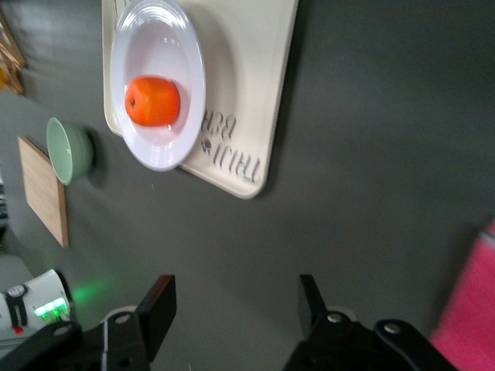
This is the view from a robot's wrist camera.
the orange near (151, 96) span across	2.7 inches.
the green bowl near (69, 143) depth from viewpoint	22.9 inches.
